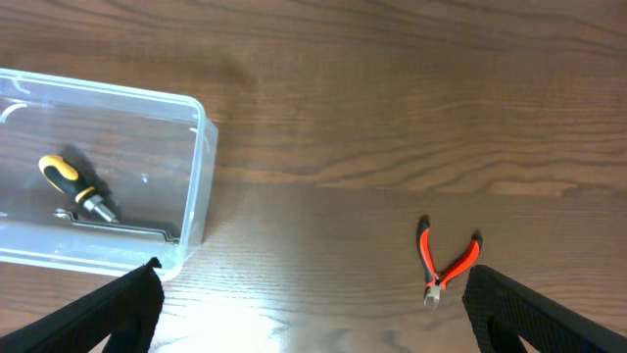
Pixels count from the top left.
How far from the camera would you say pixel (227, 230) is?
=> About 16.2 inches.
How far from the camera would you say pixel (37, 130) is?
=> About 16.2 inches.
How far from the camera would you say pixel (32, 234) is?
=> About 16.0 inches.
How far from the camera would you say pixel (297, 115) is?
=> About 16.5 inches.
